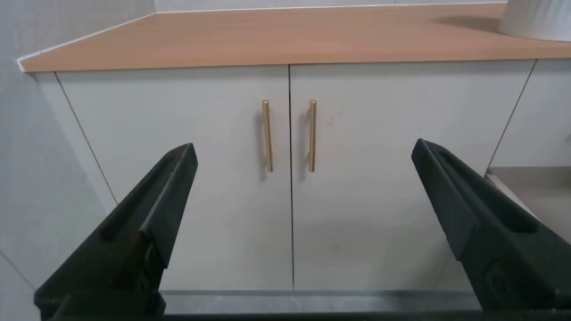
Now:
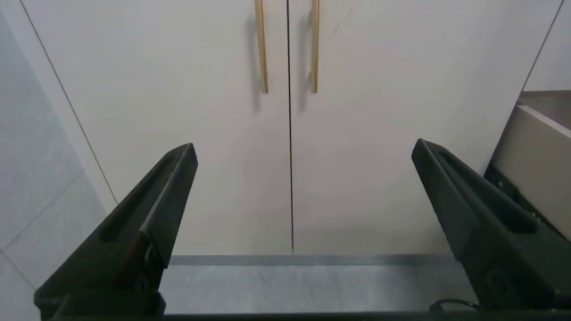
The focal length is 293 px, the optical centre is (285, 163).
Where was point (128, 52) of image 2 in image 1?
[153, 137]
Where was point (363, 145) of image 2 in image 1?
[355, 206]
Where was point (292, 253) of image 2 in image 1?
[292, 288]
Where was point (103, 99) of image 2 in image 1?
[129, 171]
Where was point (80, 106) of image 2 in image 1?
[109, 176]
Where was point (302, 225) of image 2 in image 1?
[301, 266]
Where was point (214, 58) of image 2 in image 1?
[226, 142]
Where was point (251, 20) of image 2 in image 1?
[258, 115]
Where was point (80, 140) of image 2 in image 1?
[108, 201]
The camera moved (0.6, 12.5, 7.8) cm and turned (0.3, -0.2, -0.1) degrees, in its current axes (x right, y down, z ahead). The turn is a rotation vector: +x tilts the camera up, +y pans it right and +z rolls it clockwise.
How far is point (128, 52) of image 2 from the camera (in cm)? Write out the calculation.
Match in image 1: (153, 137)
Lens distortion: small
Without the rotation = (153, 137) rotated by (-0.3, 0.2, 0.1) degrees = (154, 138)
Shift in y = 138 - 52 = 86 px
Pixels from centre = 138 - 163 = -25 px
Depth = (focal length * move down - pixels from centre * move ahead) / shift = (293 * 12.5 - (-25) * 7.8) / 86 = (3662.5 - (-195)) / 86 = 3857.5 / 86 = 44.9 cm
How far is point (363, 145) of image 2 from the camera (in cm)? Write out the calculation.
Match in image 1: (355, 206)
Lens distortion: small
Without the rotation = (355, 206) rotated by (-0.3, 0.2, 0.1) degrees = (356, 208)
Shift in y = 208 - 145 = 63 px
Pixels from centre = 208 - 163 = 45 px
Depth = (focal length * move down - pixels from centre * move ahead) / shift = (293 * 12.5 - 45 * 7.8) / 63 = (3662.5 - 351) / 63 = 3311.5 / 63 = 52.6 cm
